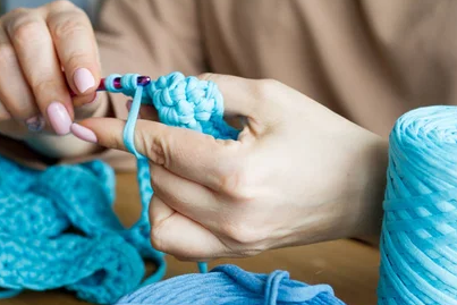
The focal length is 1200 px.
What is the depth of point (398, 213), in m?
0.591
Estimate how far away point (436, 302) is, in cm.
57.7
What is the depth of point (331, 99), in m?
0.830
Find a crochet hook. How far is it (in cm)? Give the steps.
Location: (118, 84)
Opposite edges: (69, 92), (151, 78)
Size in pixels = sqrt((151 - 69)^2 + (92 - 78)^2) = 83 px
Actual size ≈ 4.5 cm
Distance = focal length * actual size / size in pixels = 1200 * 4.5 / 83 = 65.1 cm
